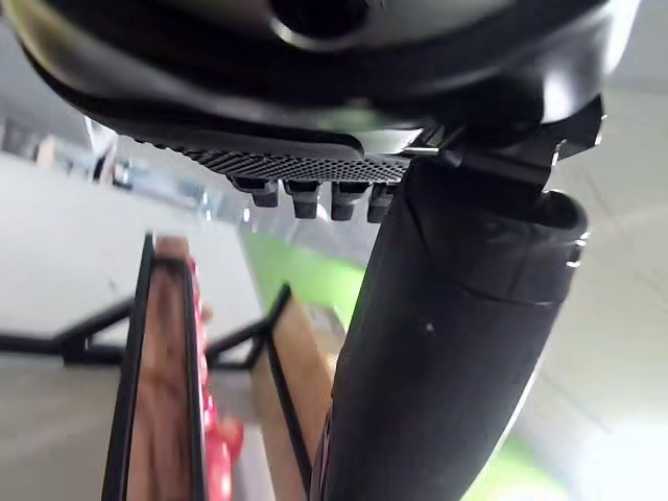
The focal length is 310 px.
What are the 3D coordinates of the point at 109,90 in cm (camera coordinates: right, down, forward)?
(-3.3, -2.5, 4.4)

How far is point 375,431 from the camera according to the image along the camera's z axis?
69 mm

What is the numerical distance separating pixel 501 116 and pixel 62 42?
0.191 ft

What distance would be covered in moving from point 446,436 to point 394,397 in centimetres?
1.3

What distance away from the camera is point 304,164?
71mm

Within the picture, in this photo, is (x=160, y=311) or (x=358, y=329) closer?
(x=358, y=329)

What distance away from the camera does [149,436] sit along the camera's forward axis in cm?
7.1

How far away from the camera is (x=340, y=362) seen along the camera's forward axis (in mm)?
79

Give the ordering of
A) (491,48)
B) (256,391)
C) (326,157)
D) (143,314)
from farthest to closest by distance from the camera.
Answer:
(256,391)
(143,314)
(326,157)
(491,48)

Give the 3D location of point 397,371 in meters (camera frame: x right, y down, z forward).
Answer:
(0.010, 0.021, 0.062)

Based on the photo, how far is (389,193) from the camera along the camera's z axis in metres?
0.164

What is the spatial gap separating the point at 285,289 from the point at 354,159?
29.67 inches

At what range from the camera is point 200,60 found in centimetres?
4.0

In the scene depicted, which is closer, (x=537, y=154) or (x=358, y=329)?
(x=537, y=154)

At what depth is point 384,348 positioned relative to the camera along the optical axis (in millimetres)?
63

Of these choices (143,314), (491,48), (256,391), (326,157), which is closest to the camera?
(491,48)

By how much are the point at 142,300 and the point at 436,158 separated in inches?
3.90

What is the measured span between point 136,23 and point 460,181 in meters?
0.049

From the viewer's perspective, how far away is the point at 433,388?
0.199 feet

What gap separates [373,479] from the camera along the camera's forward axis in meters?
0.072

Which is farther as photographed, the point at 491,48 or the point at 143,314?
the point at 143,314

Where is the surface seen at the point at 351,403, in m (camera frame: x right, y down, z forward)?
(0.001, 0.031, 0.072)
